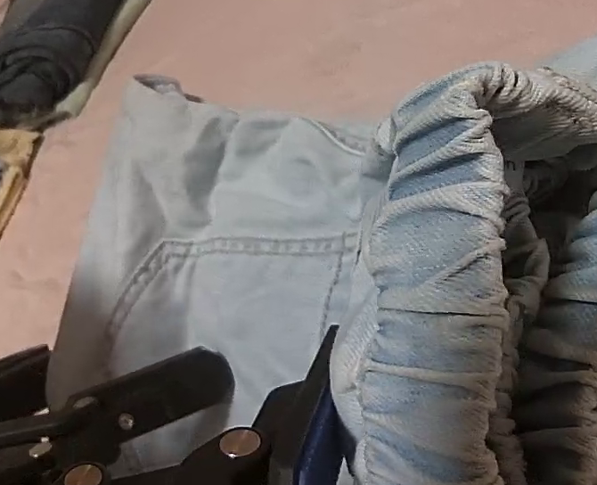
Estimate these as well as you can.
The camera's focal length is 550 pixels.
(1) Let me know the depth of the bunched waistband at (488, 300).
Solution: Approximately 2.8 inches.
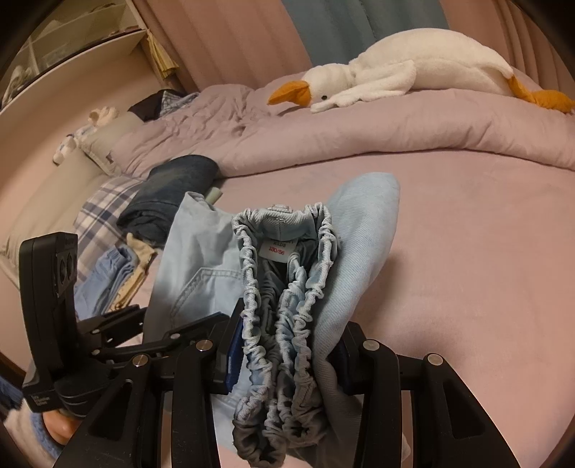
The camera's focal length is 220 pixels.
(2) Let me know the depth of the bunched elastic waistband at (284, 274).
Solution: Approximately 4.4 inches.
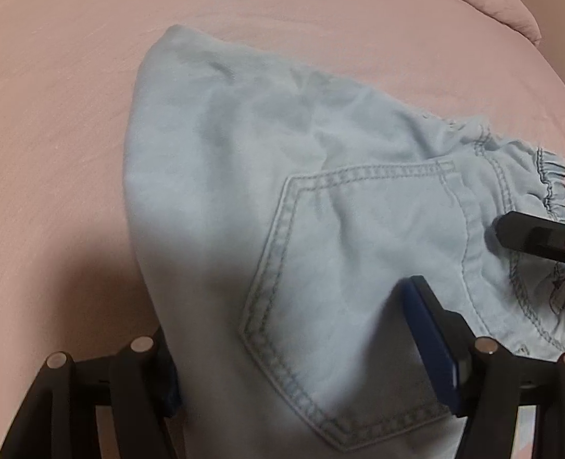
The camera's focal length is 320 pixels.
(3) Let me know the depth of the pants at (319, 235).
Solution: Approximately 4.9 inches.
